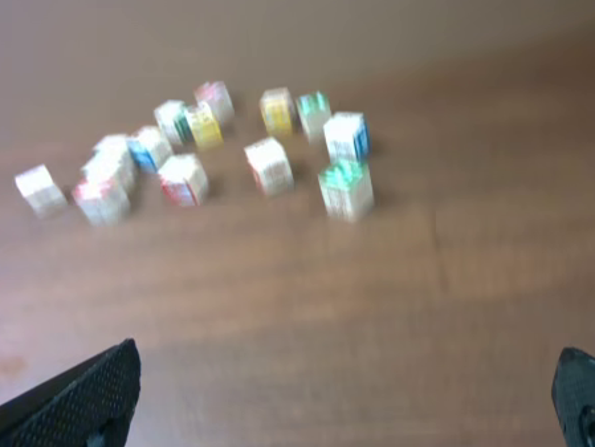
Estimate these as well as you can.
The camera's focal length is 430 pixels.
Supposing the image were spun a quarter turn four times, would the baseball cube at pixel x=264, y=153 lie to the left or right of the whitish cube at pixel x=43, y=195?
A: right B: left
A: right
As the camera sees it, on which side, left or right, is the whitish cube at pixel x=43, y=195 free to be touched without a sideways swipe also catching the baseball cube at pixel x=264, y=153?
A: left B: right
A: left
